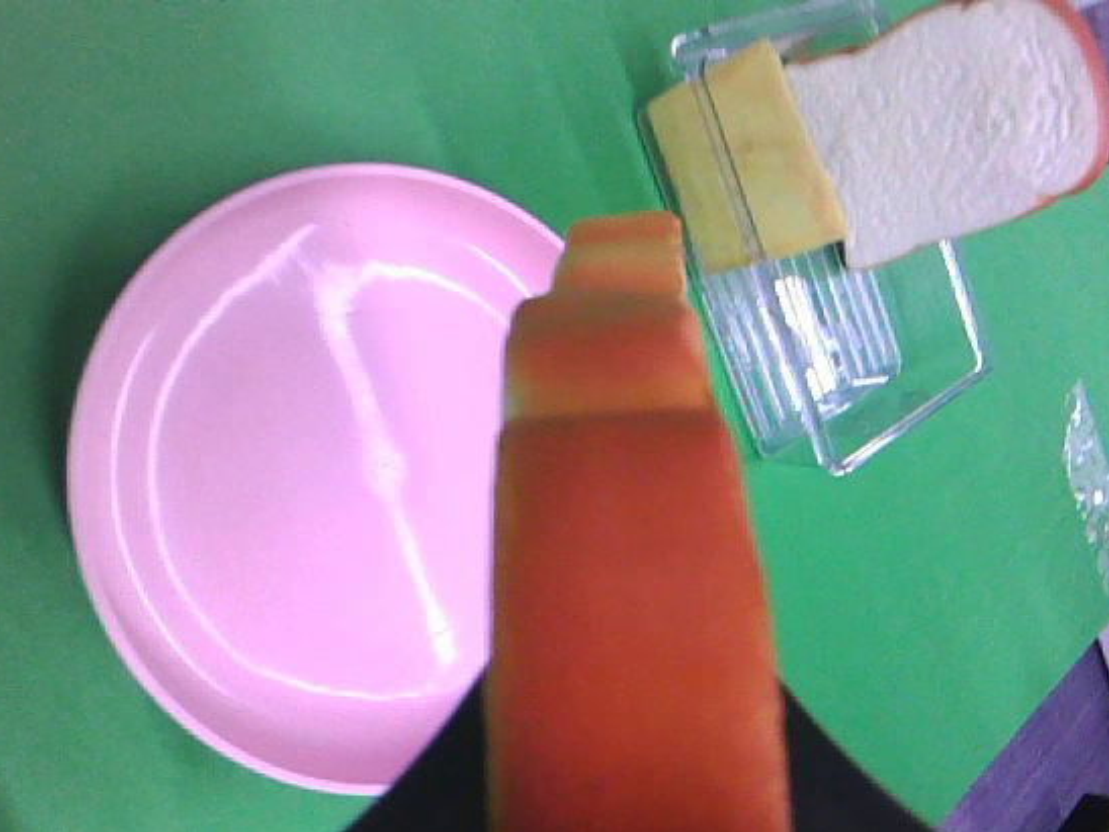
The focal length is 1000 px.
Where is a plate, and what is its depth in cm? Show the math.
Pixel: (286, 416)
Opposite edges: (239, 762), (346, 166)
Span in pixels = √((346 - 239)² + (762 - 166)²) = 606 px
Physical span ≈ 18.6 cm
Depth = focal length × physical span / span in pixels = 1000 × 18.6 / 606 = 30.7 cm
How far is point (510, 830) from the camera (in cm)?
6.5
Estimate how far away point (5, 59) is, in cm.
30.1
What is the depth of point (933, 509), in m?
0.55
